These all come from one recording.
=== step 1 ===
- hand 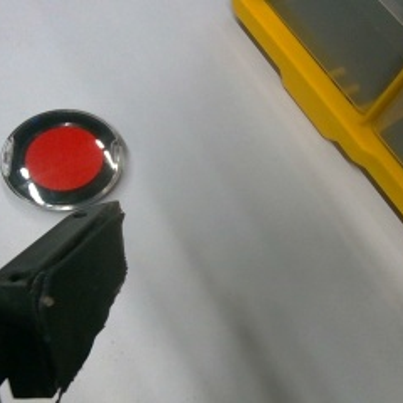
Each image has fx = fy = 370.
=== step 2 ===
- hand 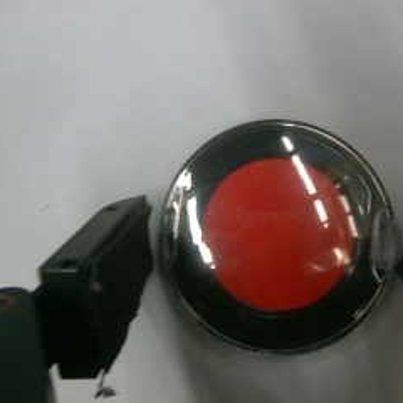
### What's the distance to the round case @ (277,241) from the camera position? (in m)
Close to 0.096 meters.

